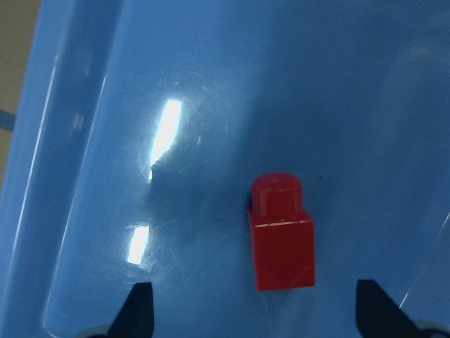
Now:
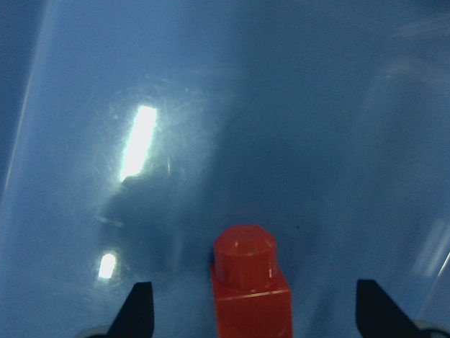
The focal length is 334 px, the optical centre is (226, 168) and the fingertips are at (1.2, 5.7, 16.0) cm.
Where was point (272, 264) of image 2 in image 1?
[298, 200]
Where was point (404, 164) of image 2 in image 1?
[418, 131]
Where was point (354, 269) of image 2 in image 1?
[368, 216]
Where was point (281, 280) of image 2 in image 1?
[306, 214]
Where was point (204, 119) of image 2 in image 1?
[245, 85]
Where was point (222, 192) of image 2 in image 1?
[257, 146]
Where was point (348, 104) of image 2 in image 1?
[370, 79]
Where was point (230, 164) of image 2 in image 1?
[264, 123]
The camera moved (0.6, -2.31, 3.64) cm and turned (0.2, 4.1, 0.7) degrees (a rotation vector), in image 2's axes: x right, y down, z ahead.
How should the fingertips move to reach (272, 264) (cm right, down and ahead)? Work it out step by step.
In image 1: (298, 200)
Lens distortion: small
Corrected for the turn = (298, 200) rotated by (-0.2, -4.1, -0.7) degrees = (274, 200)
Shift in y = 200 - 264 = -64 px
Pixels from centre = 200 - 168 = 32 px
Depth = (focal length * move down - pixels from centre * move ahead) / shift = (334 * (-2.31) - 32 * 3.64) / (-64) = (-771.54 - 116.48) / (-64) = -888.02 / (-64) = 13.9 cm
Right of the camera = (x - centre x) * depth / focal length = (272 - 226) * 13.9 / 334 = 1.9 cm
Down from the camera = (y - centre y) * depth / focal length = (264 - 168) * 13.9 / 334 = 4.0 cm
Offset = (right, down, depth) - fingertips = (1.9, 4.0, 13.9) - (1.2, 5.7, 16.0) = (0.7, -1.7, -2.1) cm
Would the fingertips close on that exact spot? no
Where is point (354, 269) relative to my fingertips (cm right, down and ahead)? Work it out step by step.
In image 1: (368, 216)
Lens distortion: small
Corrected for the turn = (368, 216) rotated by (-0.2, -4.1, -0.7) degrees = (341, 214)
Shift in y = 214 - 269 = -55 px
Pixels from centre = 214 - 168 = 46 px
Depth = (focal length * move down - pixels from centre * move ahead) / shift = (334 * (-2.31) - 46 * 3.64) / (-55) = (-771.54 - 167.44) / (-55) = -938.98 / (-55) = 17.1 cm
Right of the camera = (x - centre x) * depth / focal length = (354 - 226) * 17.1 / 334 = 6.6 cm
Down from the camera = (y - centre y) * depth / focal length = (269 - 168) * 17.1 / 334 = 5.2 cm
Offset = (right, down, depth) - fingertips = (6.6, 5.2, 17.1) - (1.2, 5.7, 16.0) = (5.4, -0.5, 1.1) cm
Would the fingertips close on that exact spot? no
